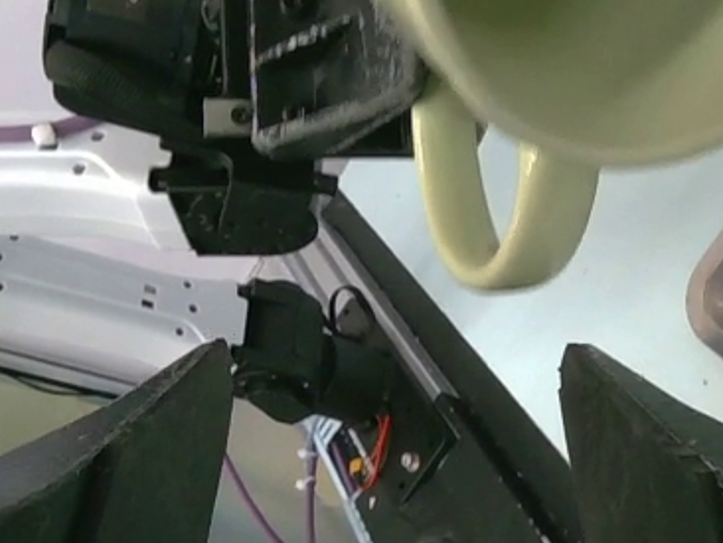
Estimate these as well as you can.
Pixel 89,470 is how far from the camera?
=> Approximately 87 mm.
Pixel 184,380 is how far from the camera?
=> Approximately 120 mm.
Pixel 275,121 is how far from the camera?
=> Approximately 210 mm.
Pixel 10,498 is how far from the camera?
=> Approximately 77 mm.
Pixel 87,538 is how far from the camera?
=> Approximately 83 mm.
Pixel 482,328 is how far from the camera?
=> Approximately 561 mm.
